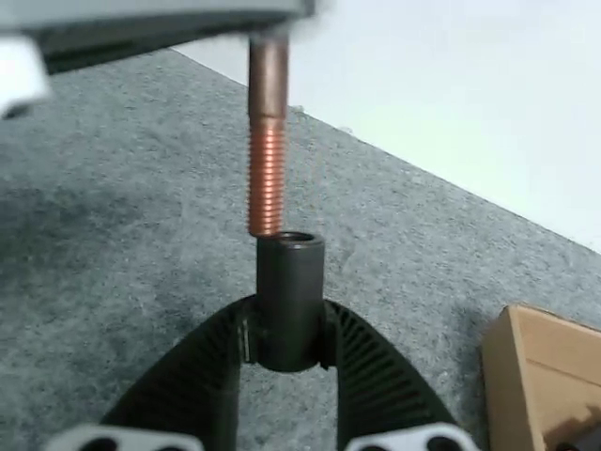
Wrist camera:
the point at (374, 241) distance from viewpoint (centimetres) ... 33.8
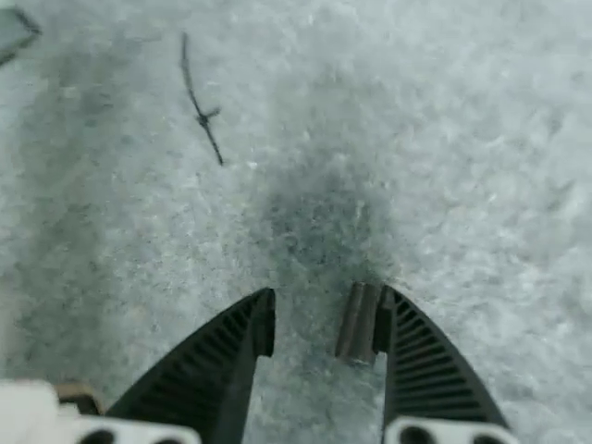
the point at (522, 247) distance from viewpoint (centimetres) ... 19.6
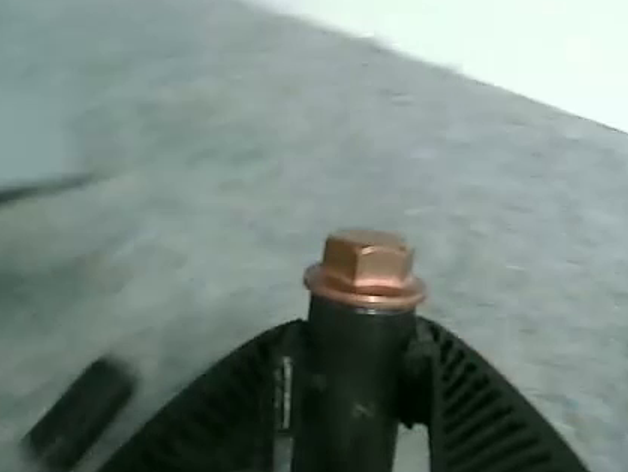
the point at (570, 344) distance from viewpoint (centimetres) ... 27.8
